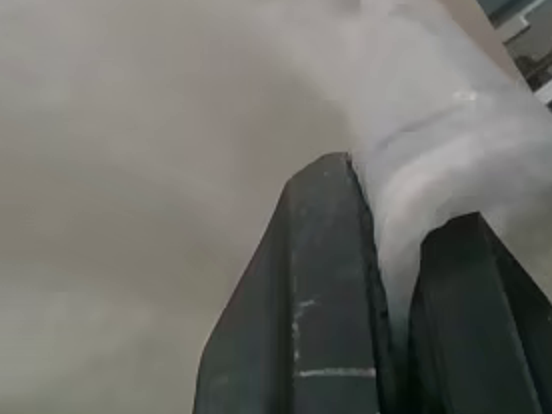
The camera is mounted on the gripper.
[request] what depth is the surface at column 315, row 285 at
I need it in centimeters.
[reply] That's 7 cm.
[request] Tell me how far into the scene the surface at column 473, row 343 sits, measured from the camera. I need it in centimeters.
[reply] I'd estimate 6 cm.
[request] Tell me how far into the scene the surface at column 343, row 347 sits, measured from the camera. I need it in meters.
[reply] 0.06 m or so.
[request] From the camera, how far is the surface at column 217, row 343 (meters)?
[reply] Around 0.07 m.
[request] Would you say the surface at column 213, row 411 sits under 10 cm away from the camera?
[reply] yes
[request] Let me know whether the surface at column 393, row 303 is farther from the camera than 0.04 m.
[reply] yes
